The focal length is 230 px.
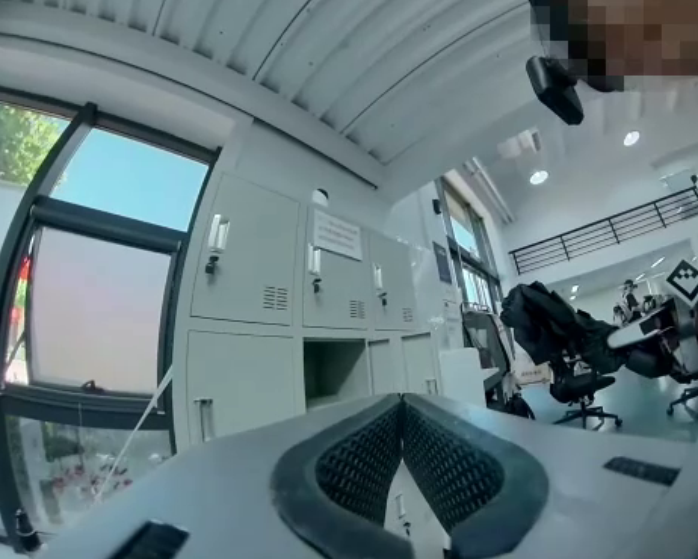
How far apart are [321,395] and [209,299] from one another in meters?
0.813

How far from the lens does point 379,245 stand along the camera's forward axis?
124.5 centimetres

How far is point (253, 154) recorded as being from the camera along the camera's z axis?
157.2cm

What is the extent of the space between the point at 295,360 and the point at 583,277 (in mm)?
8338

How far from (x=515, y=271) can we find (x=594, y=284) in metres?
2.750

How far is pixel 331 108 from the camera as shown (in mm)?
1820

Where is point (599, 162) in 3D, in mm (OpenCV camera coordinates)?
(7361, -3762, 3922)

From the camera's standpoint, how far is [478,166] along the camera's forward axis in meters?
5.586

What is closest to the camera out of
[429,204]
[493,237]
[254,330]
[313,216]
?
[254,330]

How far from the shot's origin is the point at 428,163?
6.559 feet

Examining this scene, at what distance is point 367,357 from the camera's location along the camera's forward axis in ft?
3.167

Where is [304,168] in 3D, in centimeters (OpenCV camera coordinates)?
(-40.0, -93.4, 186.3)

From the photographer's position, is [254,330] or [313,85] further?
[313,85]

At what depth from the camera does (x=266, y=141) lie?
168.1 cm

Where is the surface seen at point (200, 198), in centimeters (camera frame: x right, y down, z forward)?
(-112.5, -58.9, 158.3)

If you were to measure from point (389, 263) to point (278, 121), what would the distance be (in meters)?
1.528

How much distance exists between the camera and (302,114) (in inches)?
71.17

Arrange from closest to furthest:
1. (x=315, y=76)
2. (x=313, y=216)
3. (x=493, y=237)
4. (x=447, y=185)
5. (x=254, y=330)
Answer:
(x=254, y=330) → (x=313, y=216) → (x=315, y=76) → (x=447, y=185) → (x=493, y=237)

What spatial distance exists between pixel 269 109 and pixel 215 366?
1.931 metres

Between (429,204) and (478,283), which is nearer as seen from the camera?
(429,204)

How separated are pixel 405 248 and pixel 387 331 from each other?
0.582 m

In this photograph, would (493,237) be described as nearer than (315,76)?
No

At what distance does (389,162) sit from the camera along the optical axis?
2418mm
